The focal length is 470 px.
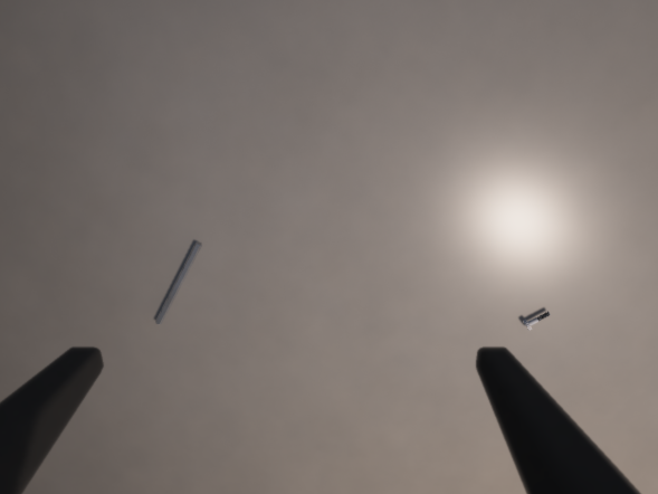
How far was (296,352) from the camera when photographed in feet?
1.340

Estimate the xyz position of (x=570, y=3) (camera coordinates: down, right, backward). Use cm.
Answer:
(-15.8, 15.7, -30.3)

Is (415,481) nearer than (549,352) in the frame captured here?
No

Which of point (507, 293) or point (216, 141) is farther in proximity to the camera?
point (507, 293)

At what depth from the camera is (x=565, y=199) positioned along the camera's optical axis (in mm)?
353

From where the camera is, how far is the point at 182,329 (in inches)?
15.79

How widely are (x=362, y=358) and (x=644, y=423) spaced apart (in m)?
0.269

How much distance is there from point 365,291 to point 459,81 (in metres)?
0.173

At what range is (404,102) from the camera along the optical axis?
328 millimetres

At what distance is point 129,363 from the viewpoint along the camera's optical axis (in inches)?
16.35

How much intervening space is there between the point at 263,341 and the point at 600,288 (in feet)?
0.923

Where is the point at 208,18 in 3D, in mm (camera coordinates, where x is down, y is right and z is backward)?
(-150, -79, -309)

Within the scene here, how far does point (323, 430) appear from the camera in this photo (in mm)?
441

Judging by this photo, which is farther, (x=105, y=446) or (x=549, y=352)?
(x=105, y=446)

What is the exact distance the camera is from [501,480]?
1.514ft

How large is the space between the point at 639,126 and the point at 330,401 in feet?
1.079

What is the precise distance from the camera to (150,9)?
30.8cm
